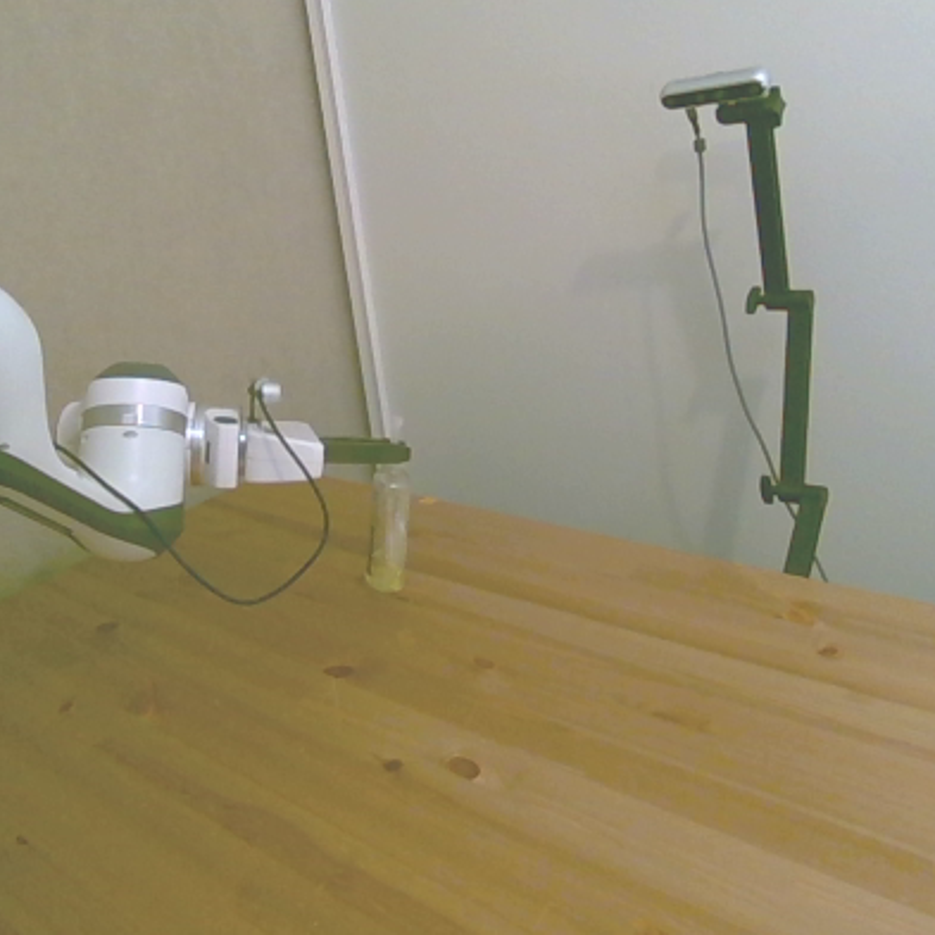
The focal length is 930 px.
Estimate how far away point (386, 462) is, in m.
0.995
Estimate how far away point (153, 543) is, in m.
0.820
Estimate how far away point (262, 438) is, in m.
0.892
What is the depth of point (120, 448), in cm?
82.3
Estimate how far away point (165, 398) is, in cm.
85.1
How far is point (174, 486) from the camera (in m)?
0.839
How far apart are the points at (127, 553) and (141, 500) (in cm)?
5.1
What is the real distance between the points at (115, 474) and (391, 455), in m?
0.298
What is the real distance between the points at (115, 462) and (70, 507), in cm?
8.2
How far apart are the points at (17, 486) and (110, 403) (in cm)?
15.2
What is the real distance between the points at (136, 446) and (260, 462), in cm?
12.1
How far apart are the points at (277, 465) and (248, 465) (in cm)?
2.8
